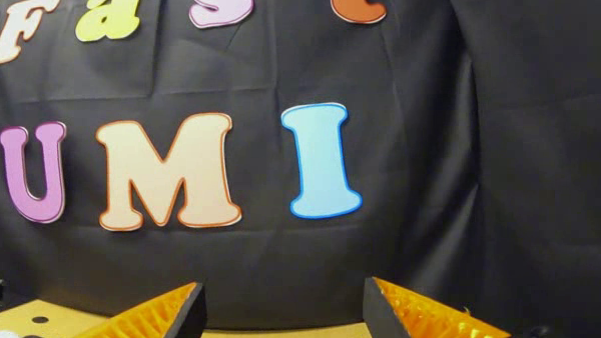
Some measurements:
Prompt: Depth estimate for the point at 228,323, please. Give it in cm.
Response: Roughly 70.6 centimetres from the viewpoint.

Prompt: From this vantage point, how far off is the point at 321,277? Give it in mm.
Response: I'd say 733 millimetres.

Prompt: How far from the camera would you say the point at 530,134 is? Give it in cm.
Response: 63.8 centimetres from the camera.

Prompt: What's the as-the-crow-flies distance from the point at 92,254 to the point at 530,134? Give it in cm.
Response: Close to 113.6 centimetres.

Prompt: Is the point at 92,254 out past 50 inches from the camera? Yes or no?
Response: No.

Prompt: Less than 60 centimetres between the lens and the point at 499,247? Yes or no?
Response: No.

